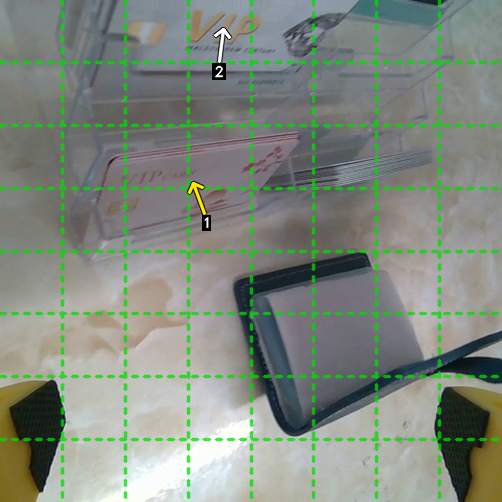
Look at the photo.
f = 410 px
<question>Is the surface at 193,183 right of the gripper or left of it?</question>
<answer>Left</answer>
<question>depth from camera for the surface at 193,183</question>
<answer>165 mm</answer>
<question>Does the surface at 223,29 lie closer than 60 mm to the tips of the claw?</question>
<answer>Nope</answer>
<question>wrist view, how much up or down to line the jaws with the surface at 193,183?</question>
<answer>25 mm up</answer>
